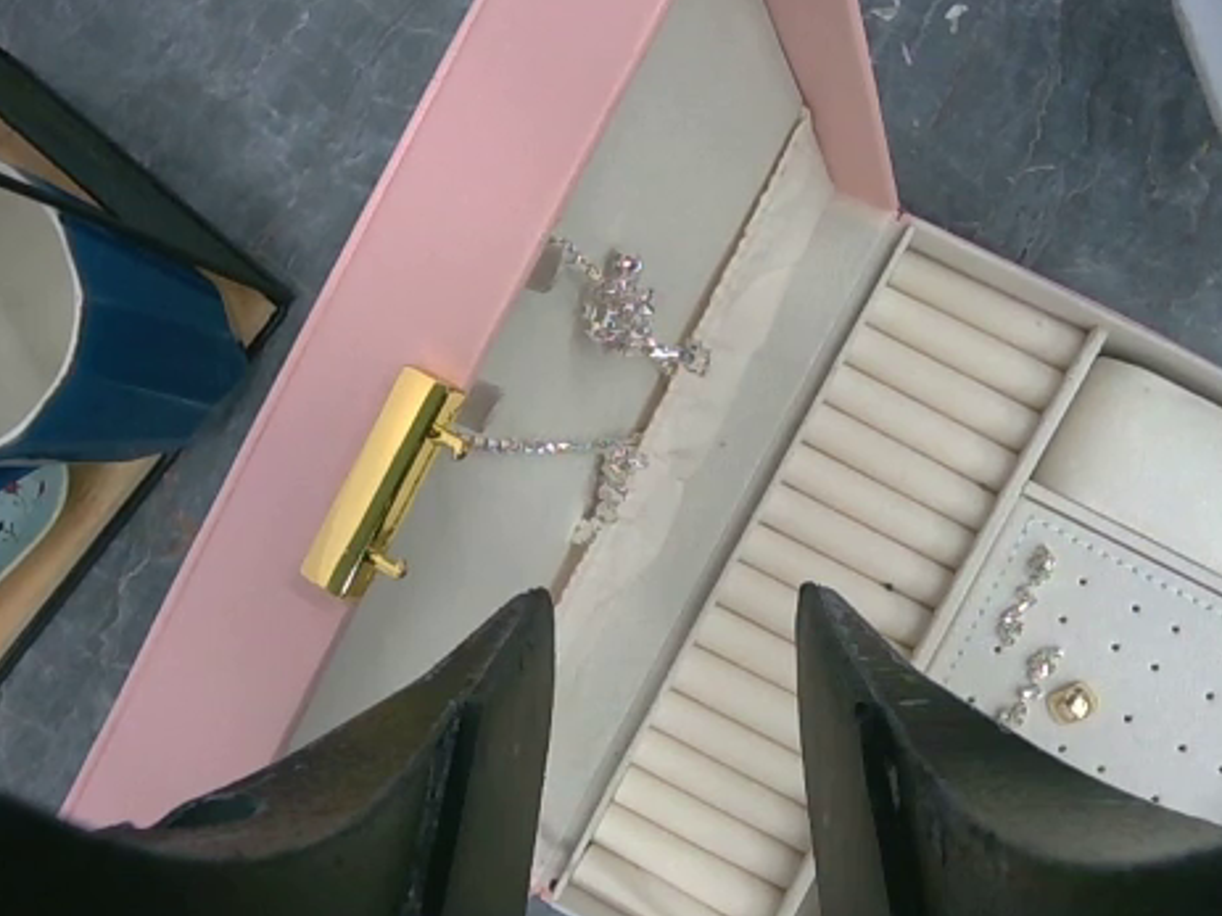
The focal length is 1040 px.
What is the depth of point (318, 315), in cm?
14.4
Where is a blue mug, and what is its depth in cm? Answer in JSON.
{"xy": [83, 328], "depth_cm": 27.3}
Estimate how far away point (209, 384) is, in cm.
34.7
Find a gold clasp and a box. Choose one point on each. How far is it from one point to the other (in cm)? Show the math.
Gold clasp: at (413, 428), depth: about 13.6 cm
Box: at (600, 122), depth: about 13.8 cm
Gap across the image: about 4.8 cm
Depth gap = 13.8 - 13.6 = 0.2 cm
Distance = sqrt(gap across the image^2 + depth gap^2) = sqrt(4.8^2 + 0.2^2) = 4.8 cm
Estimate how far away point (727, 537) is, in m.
0.300
